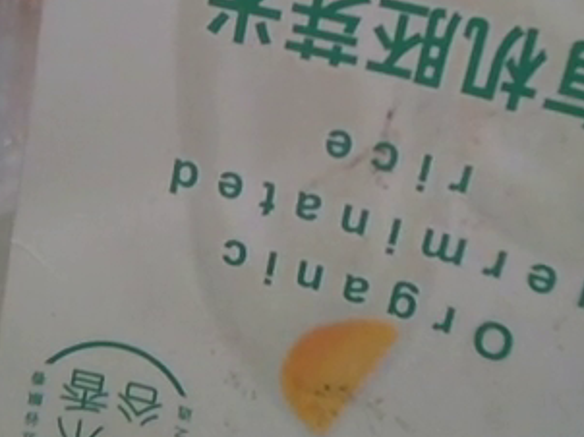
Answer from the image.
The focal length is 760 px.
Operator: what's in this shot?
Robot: An upside-down close-up of pale packaging with green Chinese and English print, plus a yellow-orange shape near the bottom.
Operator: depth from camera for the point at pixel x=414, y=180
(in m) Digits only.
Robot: 0.058
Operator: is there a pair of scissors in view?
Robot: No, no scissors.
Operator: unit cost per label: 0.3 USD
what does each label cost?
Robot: Each label costs 0.3 USD.
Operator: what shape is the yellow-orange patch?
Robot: It's roughly a half-oval, with one curved side and one straighter side.
